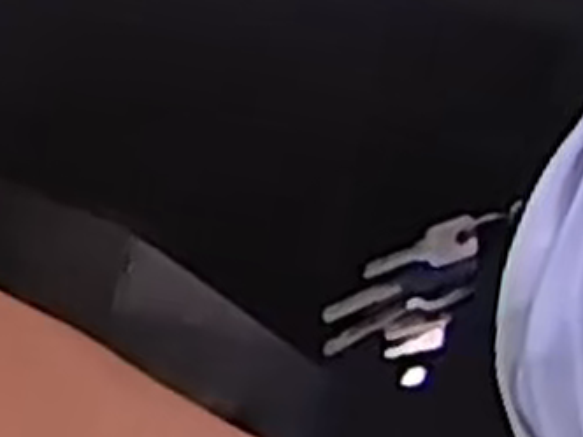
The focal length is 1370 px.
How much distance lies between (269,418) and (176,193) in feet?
0.400

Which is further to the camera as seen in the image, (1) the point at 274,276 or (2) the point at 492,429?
(1) the point at 274,276

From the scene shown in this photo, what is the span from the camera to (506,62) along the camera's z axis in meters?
0.641

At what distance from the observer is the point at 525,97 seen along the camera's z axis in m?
0.632

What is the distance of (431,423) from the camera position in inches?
24.22

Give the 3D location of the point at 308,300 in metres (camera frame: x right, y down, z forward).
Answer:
(0.008, 0.039, 0.666)

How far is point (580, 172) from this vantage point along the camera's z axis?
60.0cm

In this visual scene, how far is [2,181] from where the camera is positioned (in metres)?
0.689

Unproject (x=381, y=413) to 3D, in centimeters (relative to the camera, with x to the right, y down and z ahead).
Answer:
(4.0, 8.8, 63.3)

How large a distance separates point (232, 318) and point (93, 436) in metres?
0.339

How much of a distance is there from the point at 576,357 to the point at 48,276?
0.263m

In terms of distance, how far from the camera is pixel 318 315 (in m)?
0.663

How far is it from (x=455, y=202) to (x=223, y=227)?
11.7 centimetres

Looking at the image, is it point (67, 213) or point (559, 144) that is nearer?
point (559, 144)

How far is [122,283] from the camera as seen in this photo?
678 mm

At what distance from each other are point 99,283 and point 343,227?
0.123m

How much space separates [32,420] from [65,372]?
0.022 m

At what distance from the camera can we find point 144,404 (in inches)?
13.86

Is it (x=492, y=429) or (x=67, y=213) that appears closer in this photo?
(x=492, y=429)

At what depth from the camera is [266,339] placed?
67.1cm

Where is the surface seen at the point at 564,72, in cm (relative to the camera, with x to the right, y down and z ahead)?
(12.1, -6.5, 62.2)
